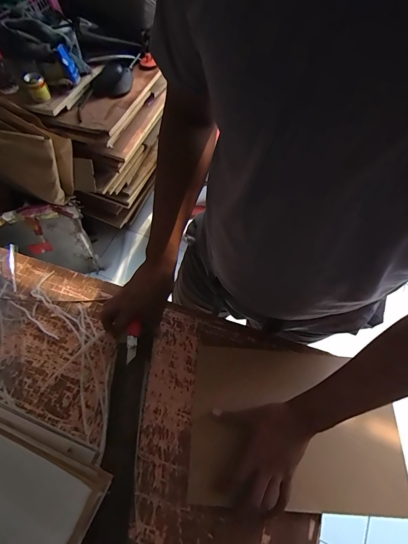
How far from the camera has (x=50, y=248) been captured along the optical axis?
4.665 ft

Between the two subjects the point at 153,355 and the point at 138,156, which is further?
the point at 138,156

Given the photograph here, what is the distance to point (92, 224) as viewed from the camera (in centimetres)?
177.3

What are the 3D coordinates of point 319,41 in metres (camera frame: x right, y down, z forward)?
(0.107, -0.214, 0.289)

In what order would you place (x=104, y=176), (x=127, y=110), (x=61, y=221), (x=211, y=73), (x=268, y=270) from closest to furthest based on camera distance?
1. (x=211, y=73)
2. (x=268, y=270)
3. (x=127, y=110)
4. (x=104, y=176)
5. (x=61, y=221)

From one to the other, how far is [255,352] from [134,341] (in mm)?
221

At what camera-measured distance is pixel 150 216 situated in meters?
1.74

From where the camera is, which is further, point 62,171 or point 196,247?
point 62,171

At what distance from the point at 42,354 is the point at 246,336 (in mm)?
370

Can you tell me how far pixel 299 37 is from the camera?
28.8 centimetres

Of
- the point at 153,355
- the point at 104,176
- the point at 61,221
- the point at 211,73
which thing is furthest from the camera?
the point at 61,221

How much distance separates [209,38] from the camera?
0.27 m

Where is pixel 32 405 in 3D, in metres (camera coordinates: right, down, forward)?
(-0.281, 0.219, 0.513)

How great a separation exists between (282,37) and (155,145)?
1214 mm

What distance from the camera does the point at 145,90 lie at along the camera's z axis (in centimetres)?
112.0

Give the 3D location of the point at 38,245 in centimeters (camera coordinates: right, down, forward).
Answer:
(-73.0, -11.6, 137.7)

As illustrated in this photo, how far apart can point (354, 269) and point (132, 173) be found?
120.1cm

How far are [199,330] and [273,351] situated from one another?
0.14 meters

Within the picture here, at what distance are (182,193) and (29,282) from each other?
0.37m

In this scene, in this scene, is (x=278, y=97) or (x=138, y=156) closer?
(x=278, y=97)

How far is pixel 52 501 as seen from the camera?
252mm

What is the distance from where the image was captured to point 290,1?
0.896 feet

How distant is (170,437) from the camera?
1.641 feet
